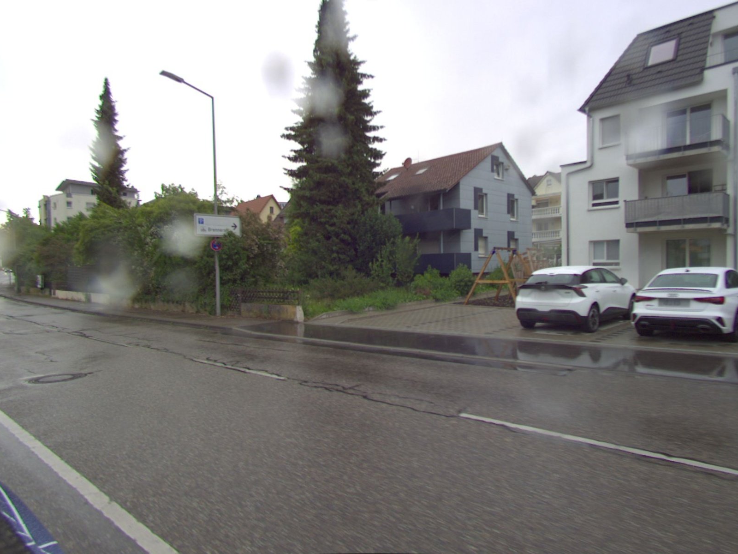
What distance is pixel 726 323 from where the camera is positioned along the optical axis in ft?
26.9

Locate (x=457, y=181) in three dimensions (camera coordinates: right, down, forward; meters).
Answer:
(5.48, -5.78, 28.43)

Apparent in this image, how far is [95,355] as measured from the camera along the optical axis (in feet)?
32.4

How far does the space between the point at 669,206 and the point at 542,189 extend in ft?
139

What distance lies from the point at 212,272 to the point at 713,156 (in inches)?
815

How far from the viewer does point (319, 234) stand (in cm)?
2383

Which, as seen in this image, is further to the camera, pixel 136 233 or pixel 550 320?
pixel 136 233

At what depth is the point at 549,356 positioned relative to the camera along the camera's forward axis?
10583mm

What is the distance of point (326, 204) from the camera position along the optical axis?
24236 millimetres

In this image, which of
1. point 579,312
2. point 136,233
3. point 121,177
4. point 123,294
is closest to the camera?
point 579,312

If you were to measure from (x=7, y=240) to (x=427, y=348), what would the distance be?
68.4 metres

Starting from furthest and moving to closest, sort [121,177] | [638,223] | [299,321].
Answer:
[121,177] → [638,223] → [299,321]

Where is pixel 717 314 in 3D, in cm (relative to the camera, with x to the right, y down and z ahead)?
(637, 67, 834)

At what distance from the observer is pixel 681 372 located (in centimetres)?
859

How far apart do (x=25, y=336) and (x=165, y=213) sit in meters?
12.5

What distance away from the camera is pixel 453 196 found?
95.9 feet

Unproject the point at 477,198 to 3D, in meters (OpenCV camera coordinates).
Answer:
(7.14, -5.02, 30.25)

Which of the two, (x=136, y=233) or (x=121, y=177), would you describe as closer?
(x=136, y=233)

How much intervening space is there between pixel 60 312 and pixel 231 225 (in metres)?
13.9

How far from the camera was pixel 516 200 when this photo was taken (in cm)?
3375

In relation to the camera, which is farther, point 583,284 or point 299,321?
point 299,321

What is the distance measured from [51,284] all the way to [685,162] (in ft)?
143

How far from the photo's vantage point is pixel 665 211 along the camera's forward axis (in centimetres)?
1833
